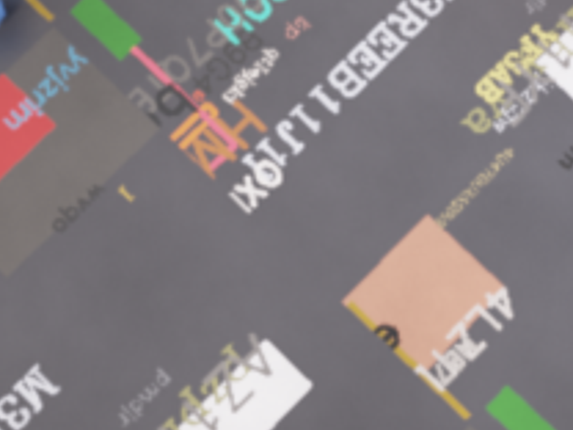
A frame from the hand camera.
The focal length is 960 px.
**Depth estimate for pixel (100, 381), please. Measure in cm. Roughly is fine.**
about 27cm

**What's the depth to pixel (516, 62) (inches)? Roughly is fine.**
about 11in

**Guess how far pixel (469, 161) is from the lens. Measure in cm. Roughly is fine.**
about 27cm

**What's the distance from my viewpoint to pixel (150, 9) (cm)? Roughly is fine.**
about 29cm

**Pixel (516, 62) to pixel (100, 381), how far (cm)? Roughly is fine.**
about 15cm

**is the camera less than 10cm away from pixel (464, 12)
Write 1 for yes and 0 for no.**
0

